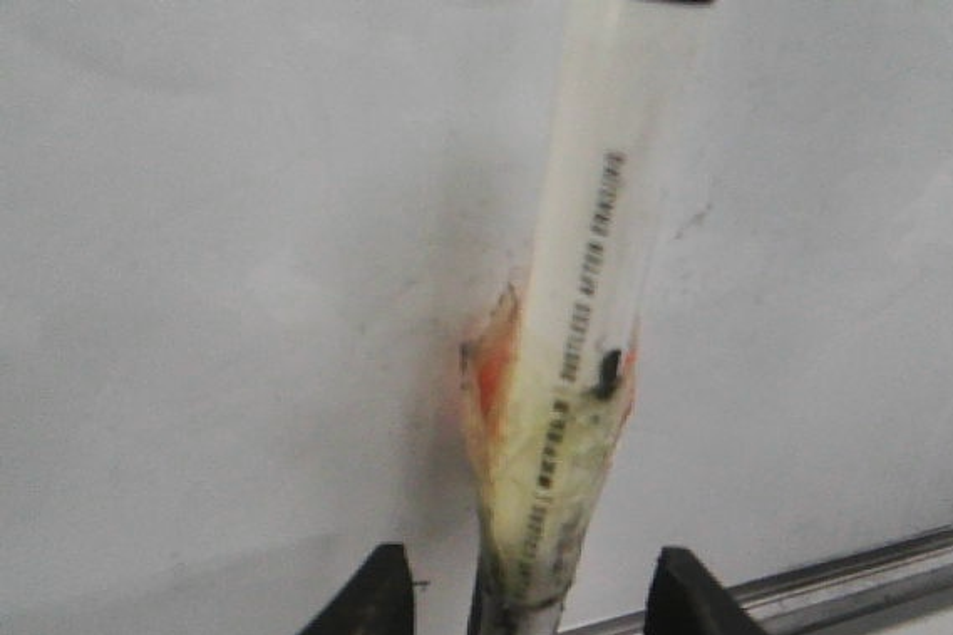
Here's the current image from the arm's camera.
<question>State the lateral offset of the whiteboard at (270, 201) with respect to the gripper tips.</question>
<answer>3.2 cm to the left</answer>
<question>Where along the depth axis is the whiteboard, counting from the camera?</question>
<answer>10.0 cm</answer>
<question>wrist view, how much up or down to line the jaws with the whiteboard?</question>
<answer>5.5 cm up</answer>
